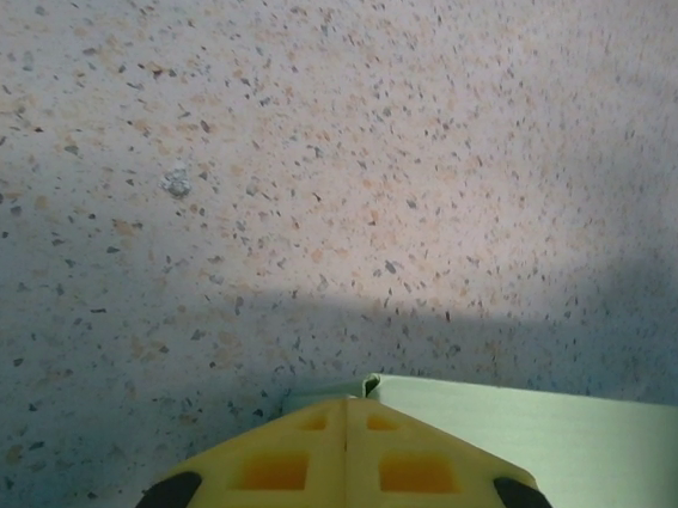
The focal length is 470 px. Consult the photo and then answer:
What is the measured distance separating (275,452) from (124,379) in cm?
5.7

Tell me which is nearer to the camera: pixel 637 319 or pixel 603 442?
pixel 603 442

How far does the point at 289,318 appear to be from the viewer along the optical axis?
5.32 inches

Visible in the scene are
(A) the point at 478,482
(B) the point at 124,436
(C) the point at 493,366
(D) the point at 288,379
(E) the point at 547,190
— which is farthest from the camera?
(E) the point at 547,190

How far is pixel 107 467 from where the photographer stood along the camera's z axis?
0.343ft

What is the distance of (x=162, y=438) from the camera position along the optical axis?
0.11m

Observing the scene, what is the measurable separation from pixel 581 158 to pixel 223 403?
209 millimetres

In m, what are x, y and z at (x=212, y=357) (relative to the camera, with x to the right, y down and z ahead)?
(-0.033, 0.027, 0.122)

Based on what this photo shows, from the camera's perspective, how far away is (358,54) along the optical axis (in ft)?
0.55

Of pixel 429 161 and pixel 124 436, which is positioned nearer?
pixel 124 436

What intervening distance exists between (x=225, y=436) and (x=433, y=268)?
0.295 feet

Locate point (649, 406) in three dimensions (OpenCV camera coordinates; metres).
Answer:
(0.097, 0.048, 0.143)

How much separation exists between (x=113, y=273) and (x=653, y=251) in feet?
0.88

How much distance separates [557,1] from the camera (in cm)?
25.3

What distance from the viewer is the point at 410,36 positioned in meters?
0.18

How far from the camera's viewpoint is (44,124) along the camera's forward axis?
112 mm

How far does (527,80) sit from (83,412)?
224 millimetres

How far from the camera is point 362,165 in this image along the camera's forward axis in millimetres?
160

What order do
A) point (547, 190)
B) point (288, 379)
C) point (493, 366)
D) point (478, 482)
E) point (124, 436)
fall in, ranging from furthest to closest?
point (547, 190), point (493, 366), point (288, 379), point (124, 436), point (478, 482)

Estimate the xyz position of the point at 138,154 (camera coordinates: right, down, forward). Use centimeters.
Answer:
(-5.3, -2.6, 12.2)

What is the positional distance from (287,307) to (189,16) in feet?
0.30

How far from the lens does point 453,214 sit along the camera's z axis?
7.02 inches
